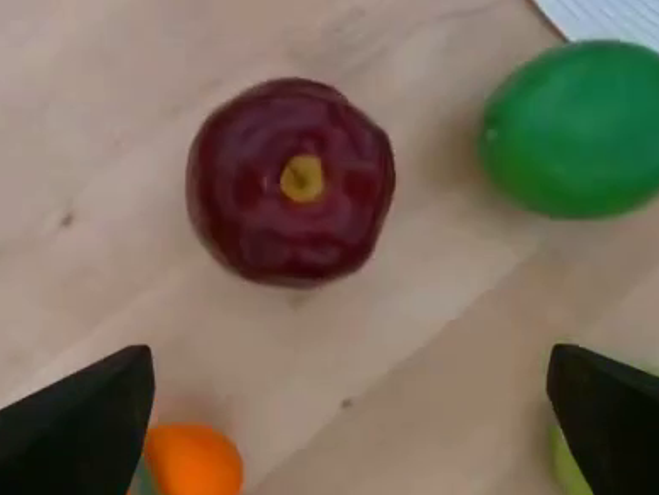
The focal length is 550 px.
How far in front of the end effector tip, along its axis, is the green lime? Approx. 0.10 metres.
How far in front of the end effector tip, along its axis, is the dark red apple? Approx. 0.05 metres.
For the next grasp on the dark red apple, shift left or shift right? The answer is left.
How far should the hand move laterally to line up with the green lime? About 0.09 metres right.
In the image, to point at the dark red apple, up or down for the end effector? Shift up.
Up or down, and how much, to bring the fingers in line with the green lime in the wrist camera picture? About 0.04 metres up.
